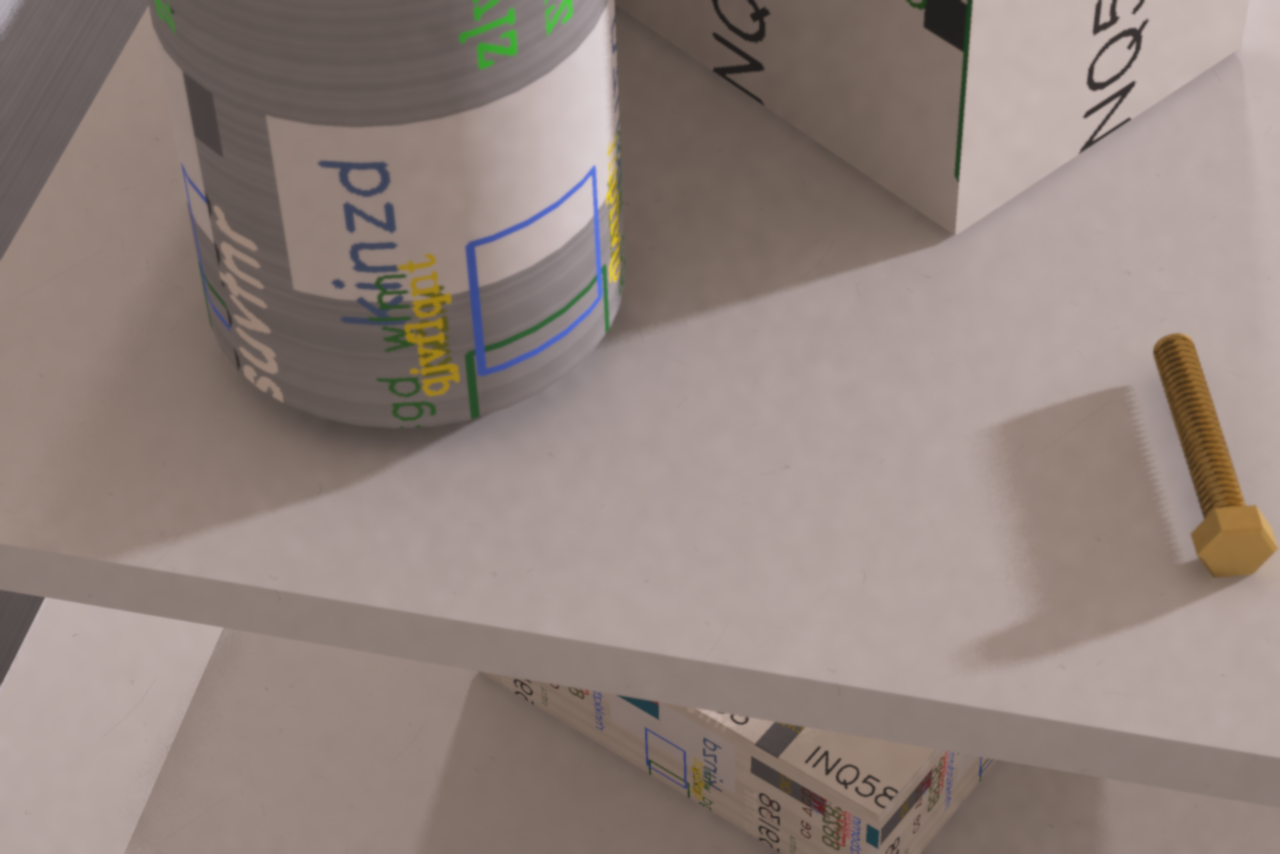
[request] What's the length of the vector from the bolt @ <1210, 467> to the spot at <983, 841> in meters? Return JSON.
[reply] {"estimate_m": 0.153}
[request] What's the length of the vector from the spot at <211, 633> to the spot at <812, 639> in meters? Return JSON.
[reply] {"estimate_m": 0.401}
[request] What's the length of the vector from the spot at <538, 455> to the spot at <1253, 87> in meters? Return JSON.
[reply] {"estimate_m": 0.135}
[request] What's the length of the vector from the spot at <942, 679> to the spot at <168, 713> in meters? Return JSON.
[reply] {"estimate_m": 0.400}
[request] What distance is the bolt @ <1210, 467> from the camera at in meters? Return JSON.
[reply] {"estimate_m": 0.368}
